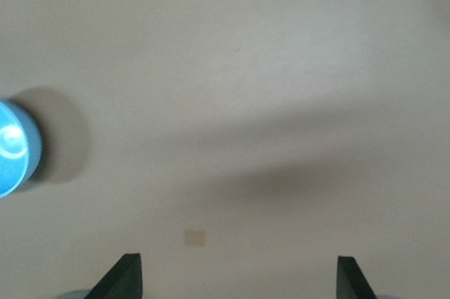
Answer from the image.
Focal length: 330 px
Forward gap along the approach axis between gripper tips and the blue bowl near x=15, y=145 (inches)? 11.6in
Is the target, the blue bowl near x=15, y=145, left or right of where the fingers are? left
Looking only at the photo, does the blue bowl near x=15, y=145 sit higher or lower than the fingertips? higher
